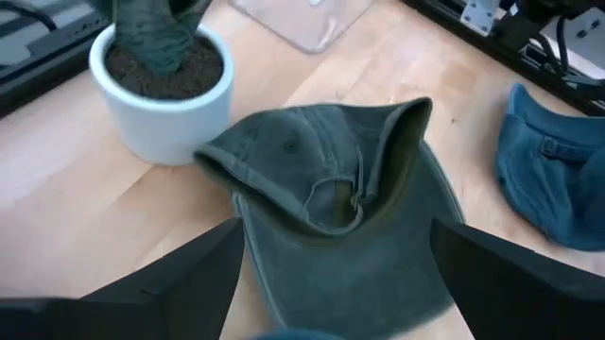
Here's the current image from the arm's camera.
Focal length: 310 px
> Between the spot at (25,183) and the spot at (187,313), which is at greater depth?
spot at (25,183)
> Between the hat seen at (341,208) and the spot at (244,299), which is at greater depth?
hat seen at (341,208)
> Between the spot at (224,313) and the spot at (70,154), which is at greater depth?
spot at (70,154)
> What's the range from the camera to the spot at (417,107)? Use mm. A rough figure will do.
256
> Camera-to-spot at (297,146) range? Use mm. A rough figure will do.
266
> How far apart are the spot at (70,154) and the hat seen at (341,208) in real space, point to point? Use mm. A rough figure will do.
220
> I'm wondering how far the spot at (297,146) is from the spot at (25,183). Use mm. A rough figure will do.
203
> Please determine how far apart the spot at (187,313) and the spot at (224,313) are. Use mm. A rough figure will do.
23
